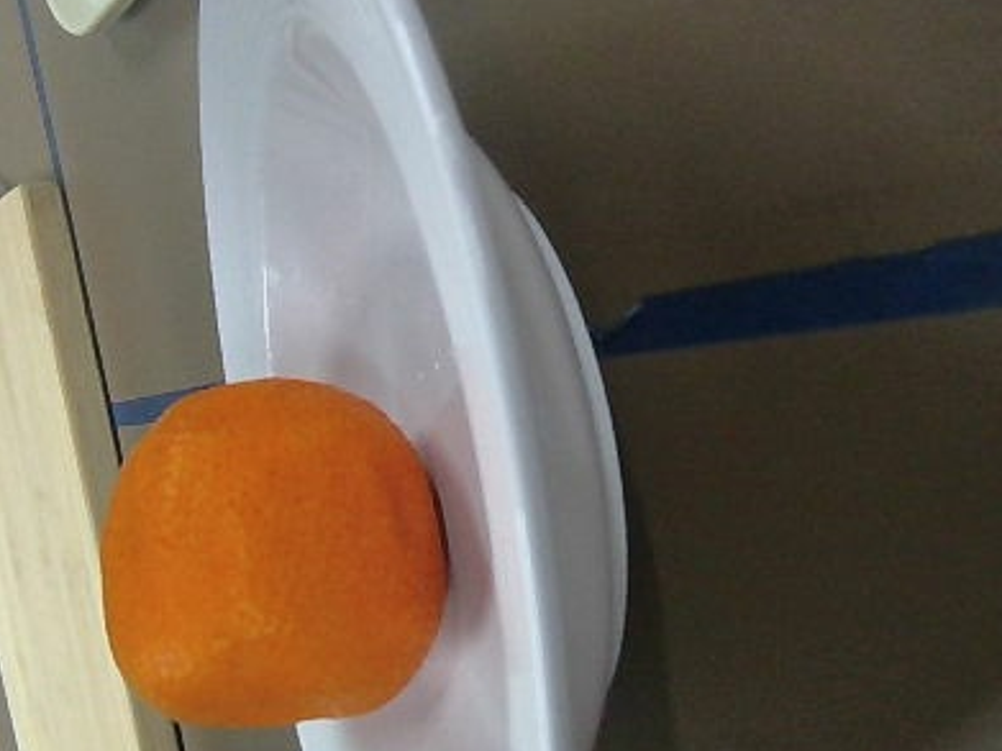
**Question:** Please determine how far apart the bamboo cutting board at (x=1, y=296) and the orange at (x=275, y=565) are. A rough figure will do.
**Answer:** approx. 36 cm

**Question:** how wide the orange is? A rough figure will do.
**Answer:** approx. 6 cm

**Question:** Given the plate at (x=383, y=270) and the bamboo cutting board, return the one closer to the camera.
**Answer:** the plate

